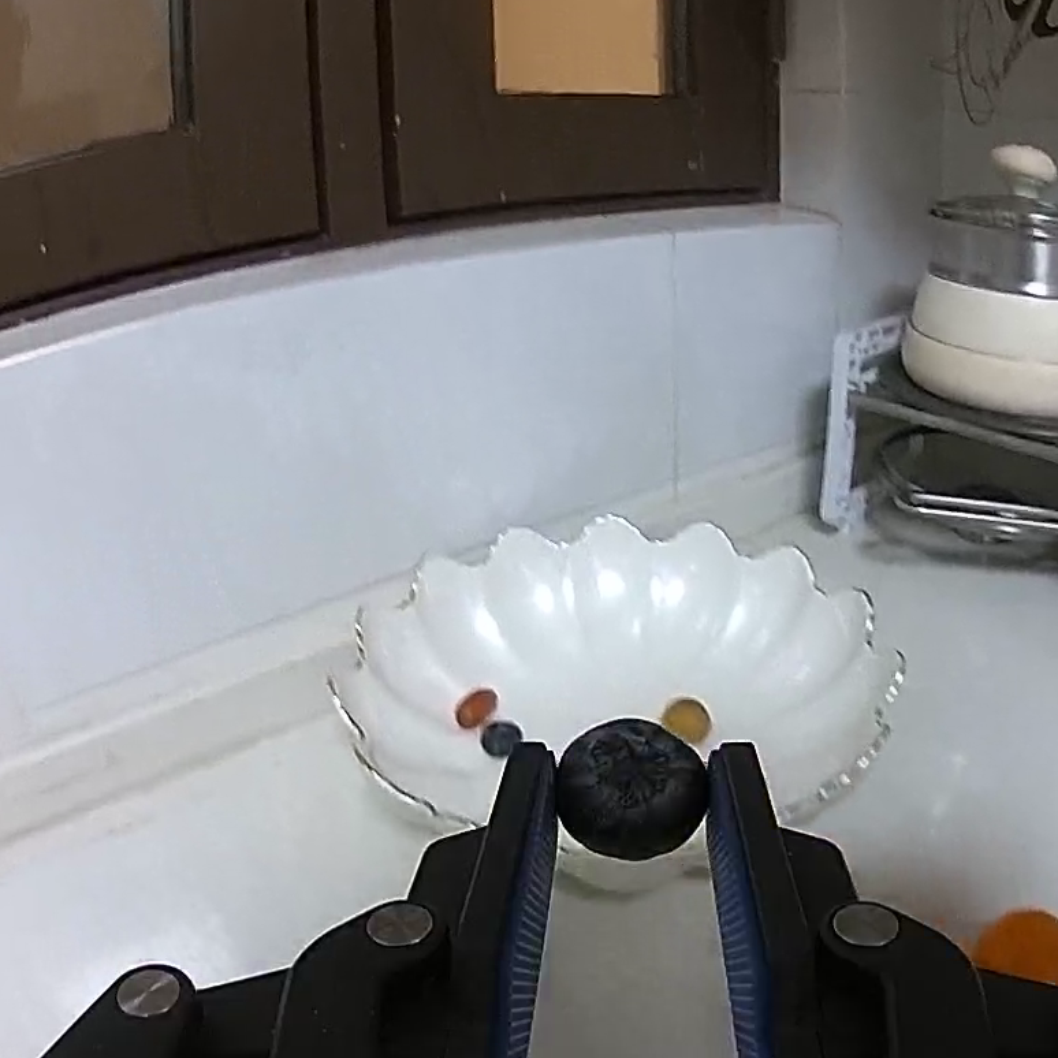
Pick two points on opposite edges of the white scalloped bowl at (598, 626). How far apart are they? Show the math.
True span ≈ 28.2 cm
Opposite edges: (339, 672), (902, 670)
Span in the image = √((902 − 339)² + (672 − 670)²) = 563 px
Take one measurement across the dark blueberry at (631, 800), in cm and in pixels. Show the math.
True span ≈ 2.1 cm
Opposite edges: (631, 719), (631, 860)
Span in the image = 860 − 719 = 141 px
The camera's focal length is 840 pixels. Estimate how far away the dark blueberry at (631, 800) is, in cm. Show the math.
Depth = focal length × true span / span in the image = 840 × 2.1 / 141 = 12.5 cm
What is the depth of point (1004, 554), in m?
0.645
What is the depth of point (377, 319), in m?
0.433
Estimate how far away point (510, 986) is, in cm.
7.2
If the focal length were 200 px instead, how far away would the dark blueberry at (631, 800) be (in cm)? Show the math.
Depth = focal length × true span / span in the image = 200 × 2.1 / 141 = 3.0 cm
